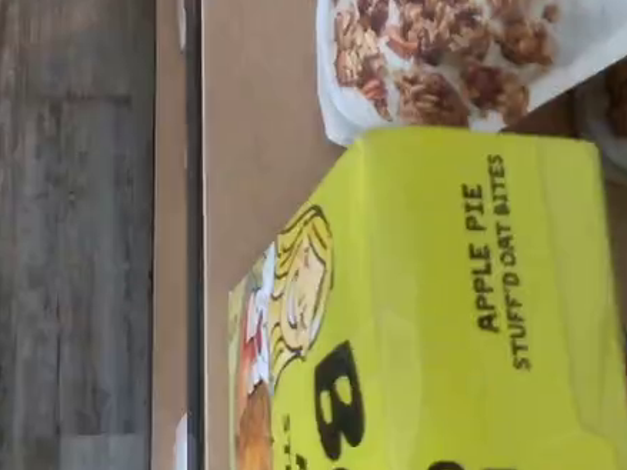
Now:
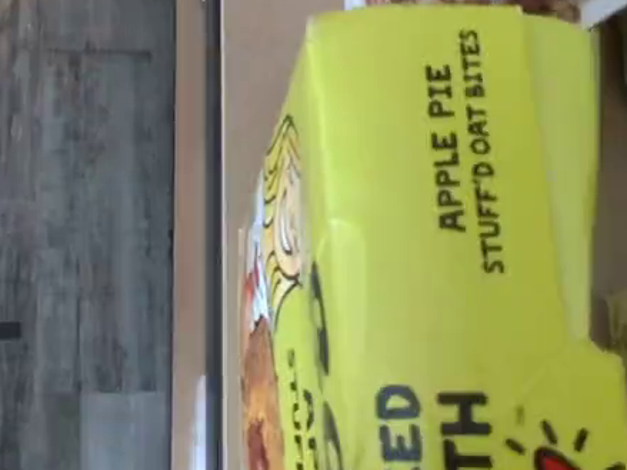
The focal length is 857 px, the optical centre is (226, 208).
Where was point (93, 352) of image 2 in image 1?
[73, 395]
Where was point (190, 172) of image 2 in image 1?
[170, 216]
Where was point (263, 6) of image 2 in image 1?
[242, 76]
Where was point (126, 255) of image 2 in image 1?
[106, 298]
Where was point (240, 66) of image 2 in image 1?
[221, 132]
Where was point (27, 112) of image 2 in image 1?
[9, 157]
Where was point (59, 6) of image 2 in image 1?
[40, 54]
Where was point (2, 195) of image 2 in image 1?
out of view
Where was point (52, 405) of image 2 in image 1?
[31, 449]
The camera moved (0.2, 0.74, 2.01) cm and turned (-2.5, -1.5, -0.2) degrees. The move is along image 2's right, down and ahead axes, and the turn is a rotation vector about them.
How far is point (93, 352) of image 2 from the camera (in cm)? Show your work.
Match in image 1: (73, 395)
Lens distortion: small
With the camera's turn undone = (73, 395) rotated by (2.5, 1.5, 0.2) degrees = (97, 355)
Parallax in x = 97 - 93 = 4 px, too small to triangulate
Depth ≈ 99.4 cm
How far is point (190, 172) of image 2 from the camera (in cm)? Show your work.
Match in image 1: (170, 216)
Lens distortion: small
With the camera's turn undone = (170, 216) rotated by (2.5, 1.5, 0.2) degrees = (193, 178)
Parallax in y = 178 - 172 = 6 px, too small to triangulate
Depth ≈ 99.1 cm
